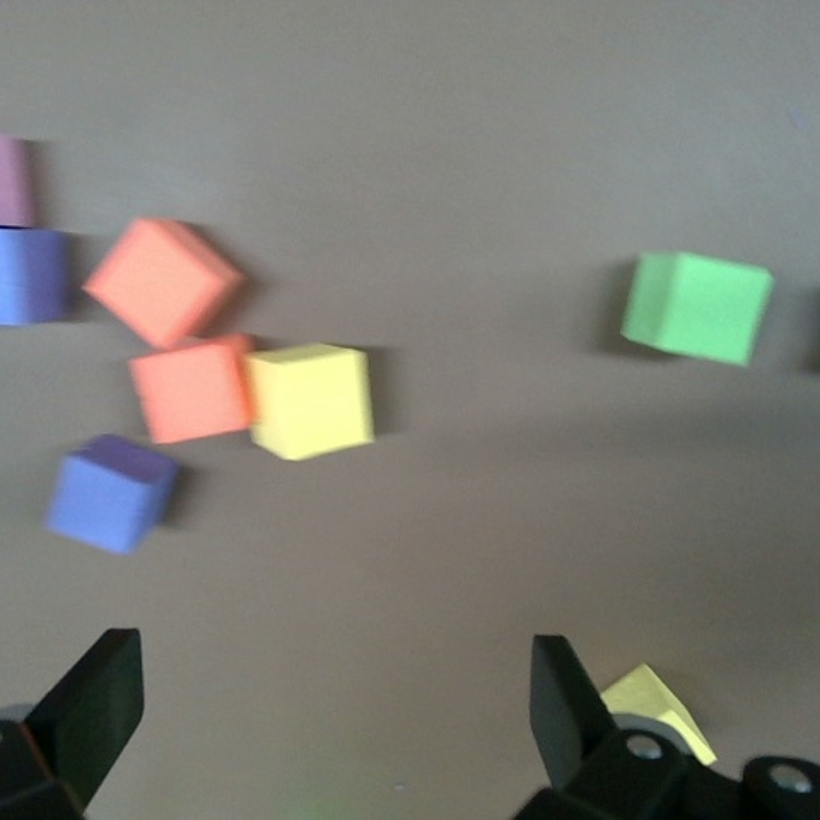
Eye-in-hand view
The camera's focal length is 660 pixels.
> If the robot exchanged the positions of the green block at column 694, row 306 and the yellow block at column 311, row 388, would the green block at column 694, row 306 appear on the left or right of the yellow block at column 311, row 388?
left
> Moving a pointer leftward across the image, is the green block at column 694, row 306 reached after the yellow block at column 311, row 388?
no
